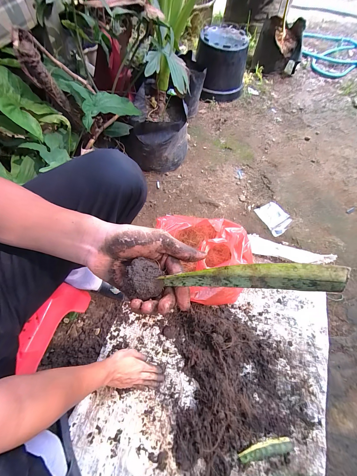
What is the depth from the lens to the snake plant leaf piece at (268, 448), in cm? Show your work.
Edge pixels: (238, 456), (292, 442)
Physical span across the line of sight ≈ 13.6 cm
Span in pixels = √((292 - 238)² + (456 - 442)²) = 56 px
Focal length ≈ 220 px
Depth = focal length × physical span / span in pixels = 220 × 13.6 / 56 = 53.4 cm
